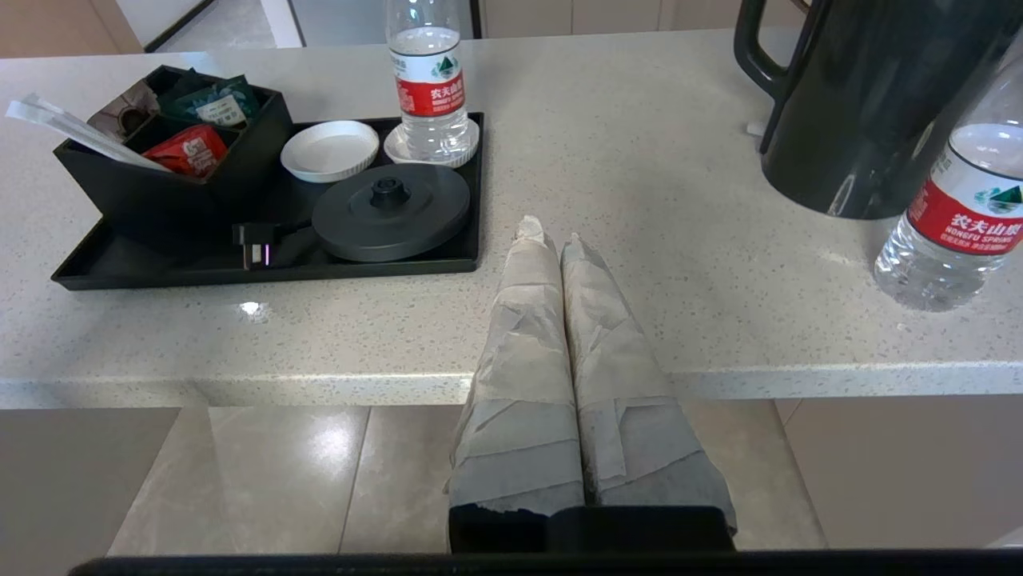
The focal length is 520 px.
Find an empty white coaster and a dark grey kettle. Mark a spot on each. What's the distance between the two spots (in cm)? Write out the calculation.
Empty white coaster: at (330, 150), depth ≈ 51.1 cm
Dark grey kettle: at (863, 104), depth ≈ 37.5 cm
Offset in the image plane ≈ 44.2 cm
Depth offset = 51.1 − 37.5 = 13.6 cm
Straight-line distance = √(offset in the image plane² + depth offset²) = √(44.2² + 13.6²) = 46.2 cm
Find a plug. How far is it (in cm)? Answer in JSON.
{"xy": [256, 238], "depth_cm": 40.1}
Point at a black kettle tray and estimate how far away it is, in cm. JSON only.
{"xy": [200, 273], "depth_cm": 38.7}
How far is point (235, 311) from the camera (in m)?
0.378
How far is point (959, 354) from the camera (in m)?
0.337
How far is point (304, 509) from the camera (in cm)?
113.3
